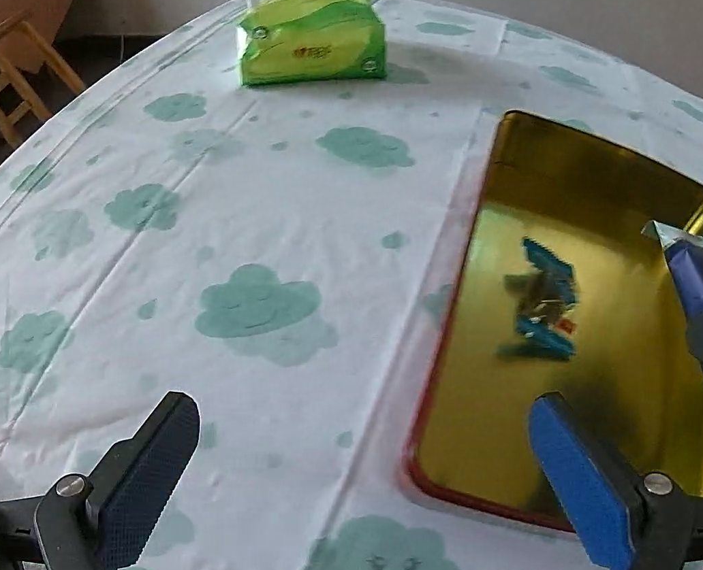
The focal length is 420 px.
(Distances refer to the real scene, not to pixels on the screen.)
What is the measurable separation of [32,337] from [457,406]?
0.256 metres

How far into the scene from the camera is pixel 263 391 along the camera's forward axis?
197mm

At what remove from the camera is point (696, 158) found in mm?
315

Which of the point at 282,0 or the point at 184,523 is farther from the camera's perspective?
the point at 282,0

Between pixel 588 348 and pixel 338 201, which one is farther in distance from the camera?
pixel 338 201

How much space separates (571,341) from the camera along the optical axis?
0.207 m

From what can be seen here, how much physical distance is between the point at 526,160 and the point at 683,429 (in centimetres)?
20.2

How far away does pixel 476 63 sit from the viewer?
38.1 centimetres

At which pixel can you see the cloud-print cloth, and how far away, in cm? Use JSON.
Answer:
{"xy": [257, 306], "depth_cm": 22.4}

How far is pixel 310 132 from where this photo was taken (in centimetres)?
30.7

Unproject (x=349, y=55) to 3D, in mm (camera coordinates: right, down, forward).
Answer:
(-3, -200, 327)

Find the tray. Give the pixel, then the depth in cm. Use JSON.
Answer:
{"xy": [590, 156], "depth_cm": 24.0}

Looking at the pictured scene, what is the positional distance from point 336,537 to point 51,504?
0.430 feet

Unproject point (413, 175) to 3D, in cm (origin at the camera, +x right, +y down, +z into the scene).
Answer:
(4.3, -7.6, 28.0)

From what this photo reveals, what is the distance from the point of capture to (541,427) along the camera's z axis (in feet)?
0.331

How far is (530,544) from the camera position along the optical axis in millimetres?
152

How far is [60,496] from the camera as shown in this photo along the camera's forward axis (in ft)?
0.202

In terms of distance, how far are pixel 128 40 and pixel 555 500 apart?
7.474 ft

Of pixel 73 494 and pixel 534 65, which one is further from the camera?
pixel 534 65
